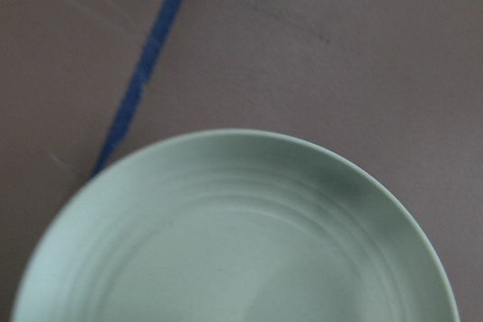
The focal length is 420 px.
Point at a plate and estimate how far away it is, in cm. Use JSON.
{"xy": [226, 250], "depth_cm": 23.4}
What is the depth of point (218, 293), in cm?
23.3
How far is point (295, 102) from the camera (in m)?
0.249
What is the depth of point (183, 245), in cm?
23.2
